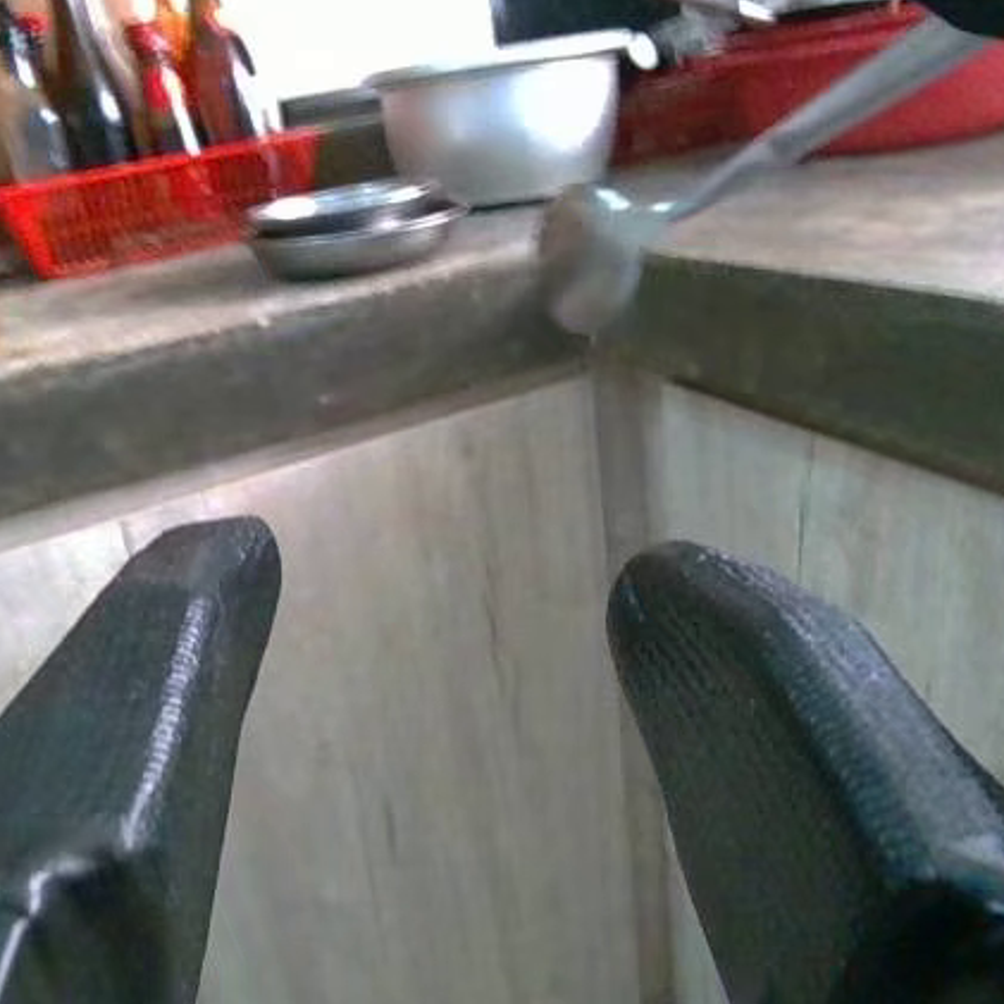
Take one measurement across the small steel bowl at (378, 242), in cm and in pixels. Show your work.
Actual size ≈ 12.6 cm
Opposite edges: (264, 262), (452, 230)
Apparent size = √((452 − 264)² + (262 − 230)²) = 191 px
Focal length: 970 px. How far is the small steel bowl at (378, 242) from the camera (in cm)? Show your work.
Depth = focal length × actual size / apparent size = 970 × 12.6 / 191 = 64.0 cm
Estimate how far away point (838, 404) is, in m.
0.465
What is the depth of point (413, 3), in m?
1.099
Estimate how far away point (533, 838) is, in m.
0.767
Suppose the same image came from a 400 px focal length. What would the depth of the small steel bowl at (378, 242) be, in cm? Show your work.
Depth = focal length × actual size / apparent size = 400 × 12.6 / 191 = 26.4 cm
